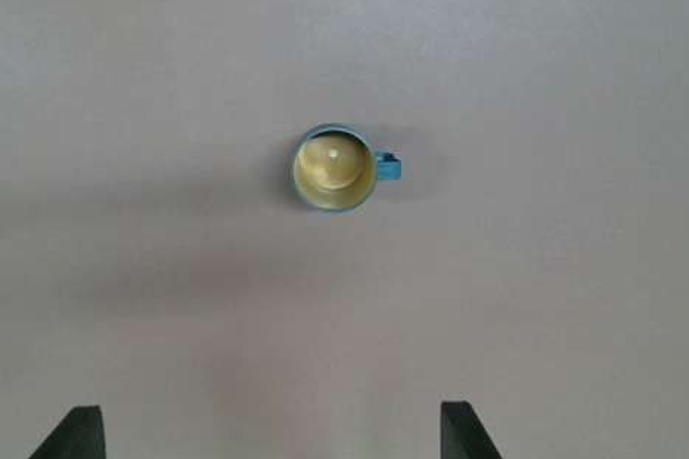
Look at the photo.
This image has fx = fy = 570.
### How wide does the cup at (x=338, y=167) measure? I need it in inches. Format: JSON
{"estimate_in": 3.8}

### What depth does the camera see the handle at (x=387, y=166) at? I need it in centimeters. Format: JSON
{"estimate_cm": 60.0}

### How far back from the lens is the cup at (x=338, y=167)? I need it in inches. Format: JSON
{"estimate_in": 24.7}

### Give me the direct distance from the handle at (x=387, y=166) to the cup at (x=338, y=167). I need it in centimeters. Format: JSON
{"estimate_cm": 5.7}

